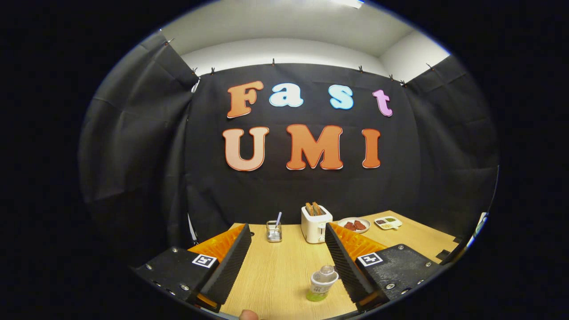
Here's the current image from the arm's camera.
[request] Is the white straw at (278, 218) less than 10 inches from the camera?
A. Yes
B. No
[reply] B
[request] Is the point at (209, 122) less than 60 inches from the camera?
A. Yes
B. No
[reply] A
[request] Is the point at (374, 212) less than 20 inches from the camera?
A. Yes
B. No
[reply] B
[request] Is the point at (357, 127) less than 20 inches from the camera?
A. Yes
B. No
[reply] B
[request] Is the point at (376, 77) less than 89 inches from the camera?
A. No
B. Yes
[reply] B
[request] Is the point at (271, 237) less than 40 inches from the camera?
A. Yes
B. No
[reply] A
